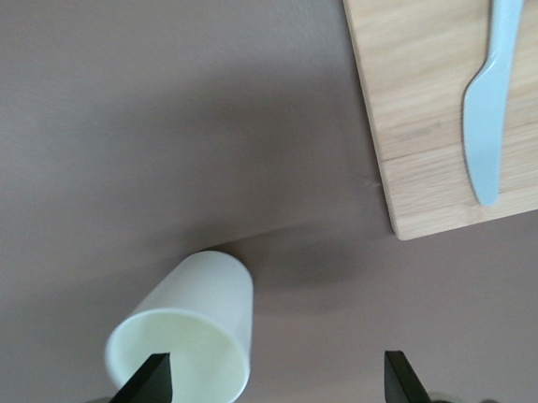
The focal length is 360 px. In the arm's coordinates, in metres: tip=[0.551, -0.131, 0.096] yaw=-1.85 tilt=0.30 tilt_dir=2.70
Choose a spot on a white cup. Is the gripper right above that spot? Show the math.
White cup: at (215, 280)
Where the gripper would land: (291, 256)
Error right in the image ≈ -0.043 m
Error up in the image ≈ 0.004 m
Image right, in the arm's axes = (cos(yaw), sin(yaw)) = (cos(-1.85), sin(-1.85)) = (-0.276, -0.961)
Image up, in the arm's axes = (-sin(yaw), cos(yaw)) = (0.961, -0.276)
Move = error right · image right + error up · image up = -0.043 · (-0.276, -0.961) + 0.004 · (0.961, -0.276) = (0.016, 0.040) m
New position = tip + move = (0.551, -0.131) + (0.016, 0.040) = (0.567, -0.091) m
Length of the move = √(0.016² + 0.040²) = 0.043 m
Lined up (within 0.02 m)? 0.043 ≥ 0.02, so no
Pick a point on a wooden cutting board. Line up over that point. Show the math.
Wooden cutting board: at (421, 49)
Where the gripper would land: (291, 256)
Error right in the image ≈ 0.071 m
Error up in the image ≈ 0.130 m
Image right, in the arm's axes = (cos(yaw), sin(yaw)) = (cos(-1.85), sin(-1.85)) = (-0.276, -0.961)
Image up, in the arm's axes = (-sin(yaw), cos(yaw)) = (0.961, -0.276)
Move = error right · image right + error up · image up = 0.071 · (-0.276, -0.961) + 0.130 · (0.961, -0.276) = (0.105, -0.104) m
New position = tip + move = (0.551, -0.131) + (0.105, -0.104) = (0.656, -0.235) m
Length of the move = √(0.105² + (-0.104)²) = 0.148 m
Lined up already (within 0.02 m)? 0.148 ≥ 0.02, so no
